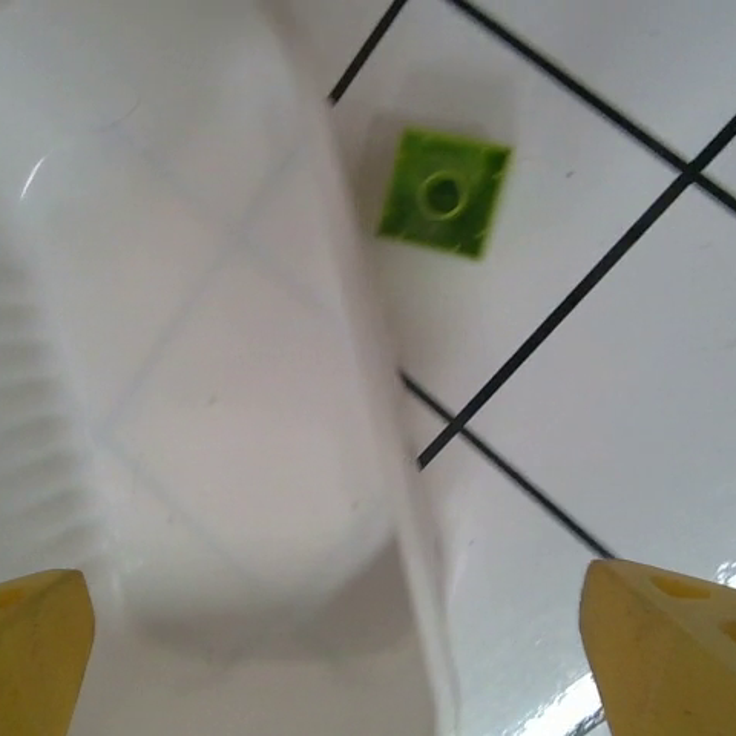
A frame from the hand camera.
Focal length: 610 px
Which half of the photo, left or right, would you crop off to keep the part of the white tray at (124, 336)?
right
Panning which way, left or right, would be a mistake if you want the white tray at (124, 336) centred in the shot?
right
